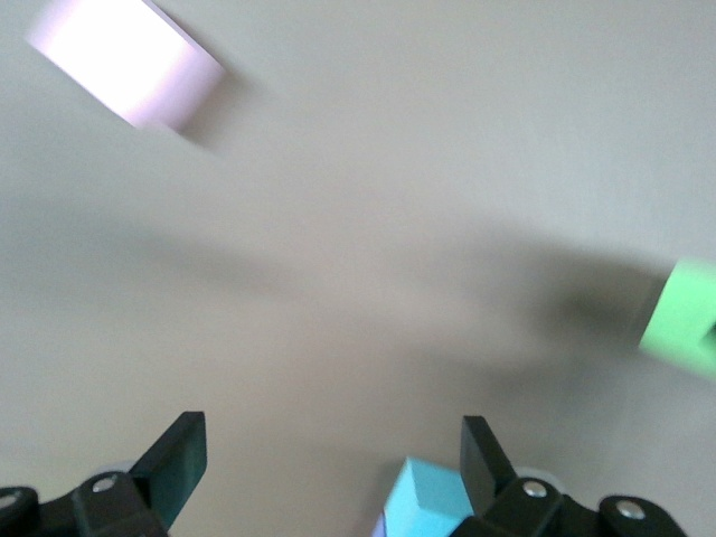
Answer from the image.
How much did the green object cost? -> I can't tell its price from the photo.
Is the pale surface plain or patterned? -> Plain, with soft shadows
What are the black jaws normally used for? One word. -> Grasping
How much farther away does the light blue block at (x=431, y=499) sit than the green block at (x=682, y=317)? Give it in centimetres. -> 6.1 centimetres
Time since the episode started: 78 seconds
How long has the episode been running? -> 78 seconds
